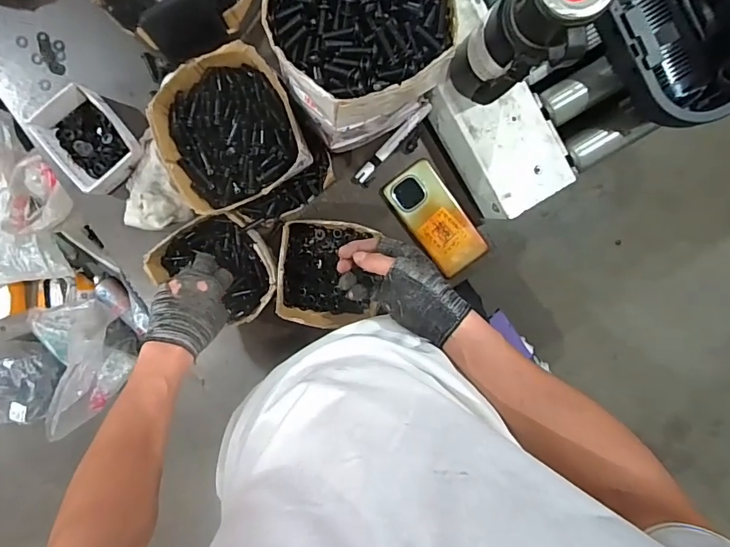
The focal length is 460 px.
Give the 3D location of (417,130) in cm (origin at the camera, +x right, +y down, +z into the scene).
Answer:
(7.1, -20.0, 65.7)

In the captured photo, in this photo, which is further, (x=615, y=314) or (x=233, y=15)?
(x=615, y=314)

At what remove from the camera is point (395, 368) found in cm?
45.5

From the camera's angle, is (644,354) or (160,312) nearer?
(160,312)

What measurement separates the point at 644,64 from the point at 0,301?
5.376ft

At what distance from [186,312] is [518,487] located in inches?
15.27

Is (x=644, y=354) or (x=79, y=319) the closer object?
(x=79, y=319)

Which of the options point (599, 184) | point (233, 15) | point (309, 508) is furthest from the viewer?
point (599, 184)

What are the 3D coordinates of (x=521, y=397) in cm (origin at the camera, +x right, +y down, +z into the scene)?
(15.0, 12.0, 46.3)

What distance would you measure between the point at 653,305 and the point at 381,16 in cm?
132.3

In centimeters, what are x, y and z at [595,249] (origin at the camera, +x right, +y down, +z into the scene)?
(66.9, -7.0, 141.7)

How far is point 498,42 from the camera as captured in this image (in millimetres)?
458

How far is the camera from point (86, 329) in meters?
1.121

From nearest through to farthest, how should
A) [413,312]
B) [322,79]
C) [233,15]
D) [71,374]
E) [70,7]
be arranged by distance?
[322,79]
[413,312]
[233,15]
[70,7]
[71,374]

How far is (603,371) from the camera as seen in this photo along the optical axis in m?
1.513

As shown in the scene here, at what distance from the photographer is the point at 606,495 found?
41.7cm

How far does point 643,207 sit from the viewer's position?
138.8 centimetres

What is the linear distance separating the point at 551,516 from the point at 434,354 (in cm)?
21.1

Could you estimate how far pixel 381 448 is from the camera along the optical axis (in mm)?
353

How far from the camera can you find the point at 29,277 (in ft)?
3.749

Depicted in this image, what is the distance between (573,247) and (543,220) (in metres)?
0.120

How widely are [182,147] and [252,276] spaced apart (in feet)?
0.649

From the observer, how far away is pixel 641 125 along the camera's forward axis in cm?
62.1
